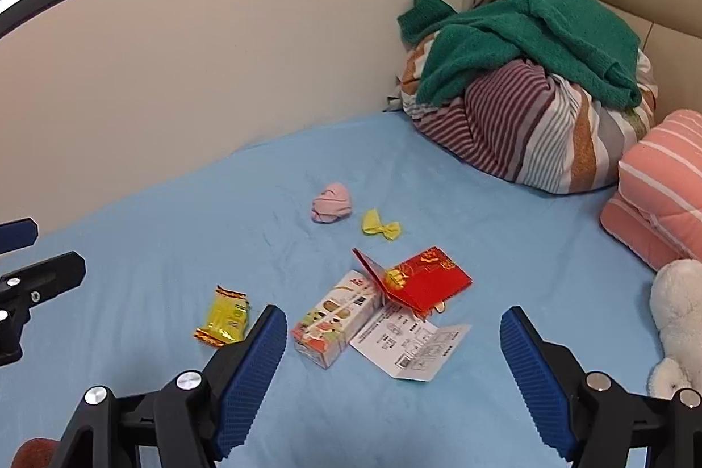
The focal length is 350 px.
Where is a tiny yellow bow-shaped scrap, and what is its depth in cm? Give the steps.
Location: (372, 226)
Edge pixels: (363, 220), (401, 229)
Size in the image = √((401 − 363)² + (229 − 220)²) = 39 px
Real size ≈ 6.1 cm
Distance from the camera = focal length × real size / size in the image = 350 × 6.1 / 39 = 54.7 cm
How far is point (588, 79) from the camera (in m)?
0.543
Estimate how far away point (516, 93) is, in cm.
53.9
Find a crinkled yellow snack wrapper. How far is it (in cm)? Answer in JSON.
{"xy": [228, 318], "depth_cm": 38.2}
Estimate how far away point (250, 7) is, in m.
0.597
